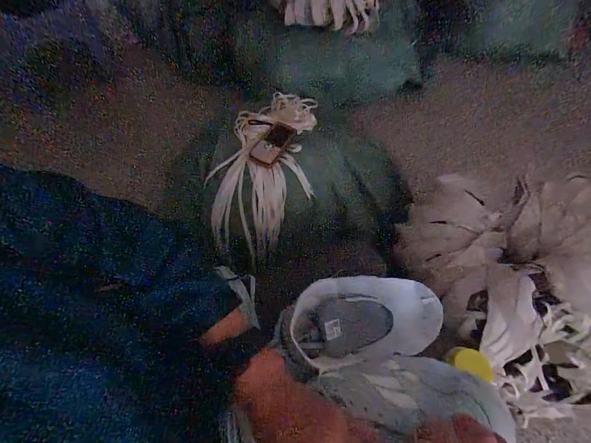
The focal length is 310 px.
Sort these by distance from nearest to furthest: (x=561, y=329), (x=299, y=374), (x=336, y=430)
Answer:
(x=336, y=430) → (x=299, y=374) → (x=561, y=329)

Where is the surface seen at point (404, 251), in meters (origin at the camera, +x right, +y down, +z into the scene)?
(0.228, 0.062, 0.674)

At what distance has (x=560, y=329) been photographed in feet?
1.786

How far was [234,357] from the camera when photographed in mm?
399

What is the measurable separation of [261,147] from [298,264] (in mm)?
269

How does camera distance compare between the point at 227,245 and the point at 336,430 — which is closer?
the point at 336,430

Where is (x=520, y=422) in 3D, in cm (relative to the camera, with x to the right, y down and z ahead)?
(52.9, 47.3, 77.0)

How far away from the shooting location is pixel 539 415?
741 millimetres

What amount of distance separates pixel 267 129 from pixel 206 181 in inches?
7.17

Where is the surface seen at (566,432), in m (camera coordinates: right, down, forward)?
(0.640, 0.500, 0.779)

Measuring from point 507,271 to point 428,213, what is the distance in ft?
0.635

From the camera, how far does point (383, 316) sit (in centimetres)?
48.3

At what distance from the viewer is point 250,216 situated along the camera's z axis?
673mm

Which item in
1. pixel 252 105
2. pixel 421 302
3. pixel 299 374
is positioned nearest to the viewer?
pixel 299 374

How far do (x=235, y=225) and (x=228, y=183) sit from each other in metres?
0.095

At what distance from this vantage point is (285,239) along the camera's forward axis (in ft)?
2.180

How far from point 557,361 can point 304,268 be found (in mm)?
485

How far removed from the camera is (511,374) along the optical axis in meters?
0.574

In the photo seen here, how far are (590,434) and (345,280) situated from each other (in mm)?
822

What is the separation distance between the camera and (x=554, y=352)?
589mm

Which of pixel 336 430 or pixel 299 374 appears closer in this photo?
pixel 336 430

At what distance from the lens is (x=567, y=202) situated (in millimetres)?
606

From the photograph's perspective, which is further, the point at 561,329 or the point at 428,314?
the point at 561,329
